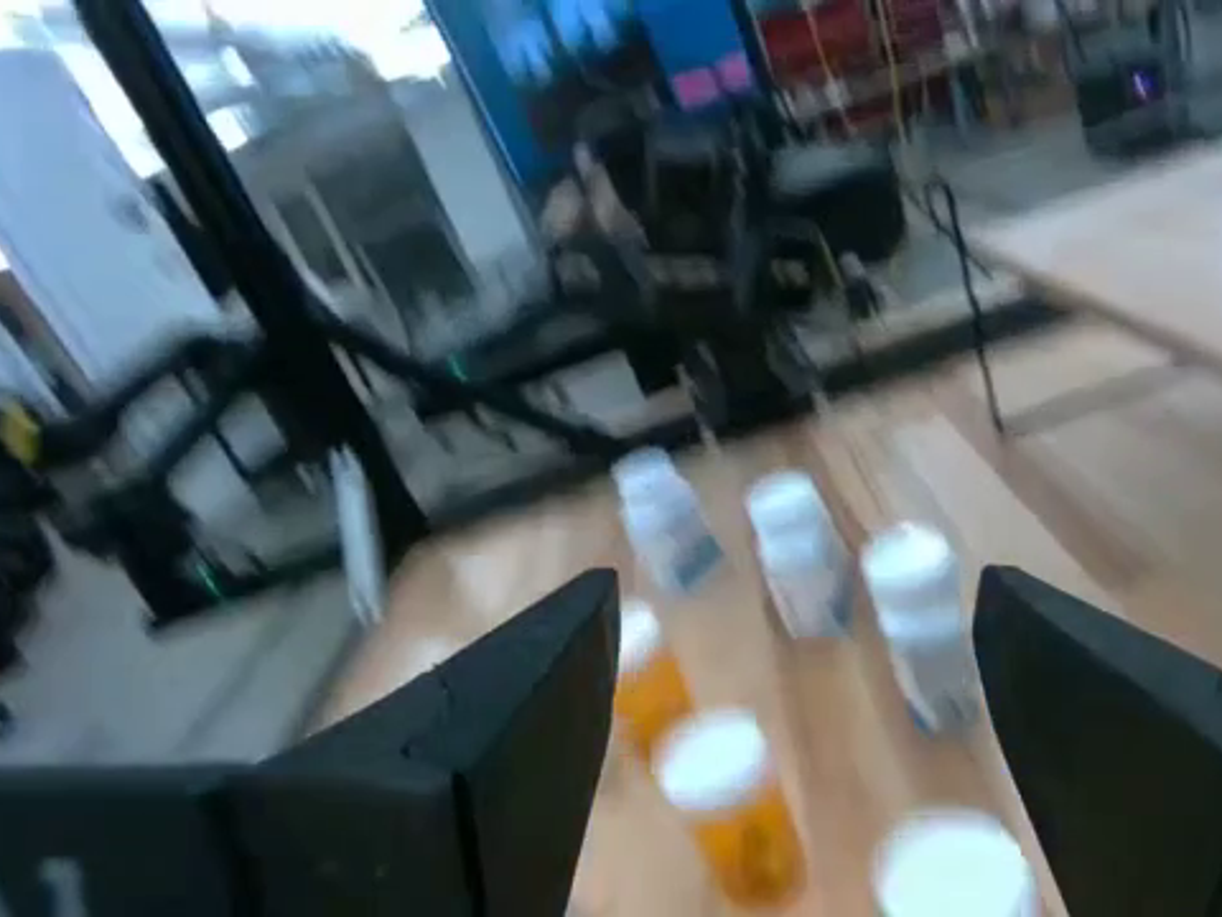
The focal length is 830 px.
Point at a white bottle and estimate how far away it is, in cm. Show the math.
Location: (910, 569)
Endpoints: (897, 525), (956, 726)
Apparent span = √((956 - 897)² + (726 - 525)²) = 209 px
Actual span ≈ 9.3 cm
Depth = focal length × actual span / apparent span = 830 × 9.3 / 209 = 36.9 cm
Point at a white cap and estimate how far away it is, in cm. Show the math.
Location: (950, 864)
Endpoints: (877, 863), (1027, 863)
Apparent span = 1027 - 877 = 150 px
Actual span ≈ 4.4 cm
Depth = focal length × actual span / apparent span = 830 × 4.4 / 150 = 24.3 cm
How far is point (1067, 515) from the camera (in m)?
0.494
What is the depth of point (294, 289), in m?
0.707
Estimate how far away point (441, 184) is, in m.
3.303
